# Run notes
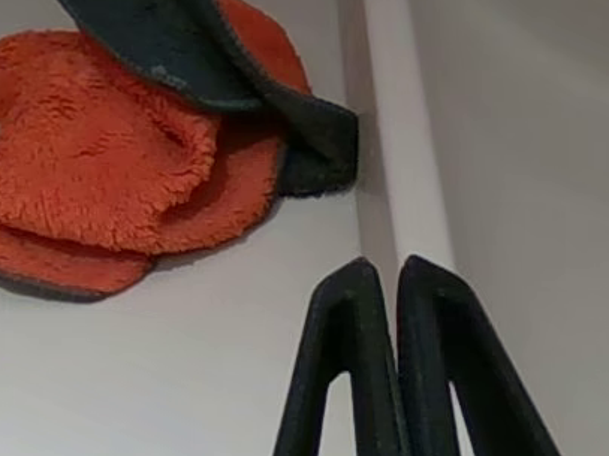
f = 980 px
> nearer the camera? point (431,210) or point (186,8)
point (431,210)
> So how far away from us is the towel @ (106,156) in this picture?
about 33.0 cm
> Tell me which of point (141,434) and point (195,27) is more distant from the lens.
point (195,27)
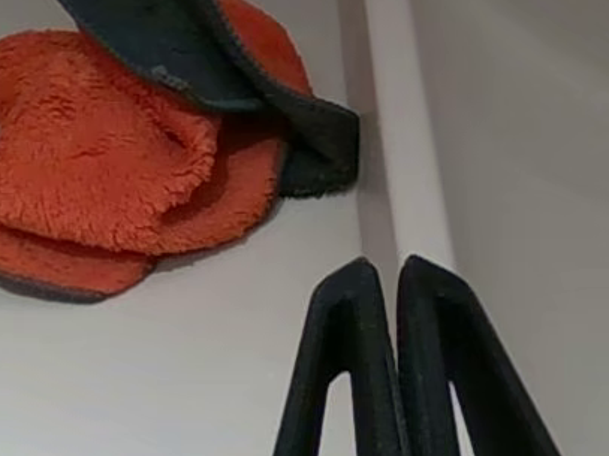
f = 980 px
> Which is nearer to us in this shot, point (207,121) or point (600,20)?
point (207,121)
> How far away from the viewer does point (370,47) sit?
about 34.4 cm
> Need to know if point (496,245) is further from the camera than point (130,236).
yes
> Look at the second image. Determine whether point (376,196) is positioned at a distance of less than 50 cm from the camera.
yes
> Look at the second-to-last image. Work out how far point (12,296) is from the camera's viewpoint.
about 33.8 cm
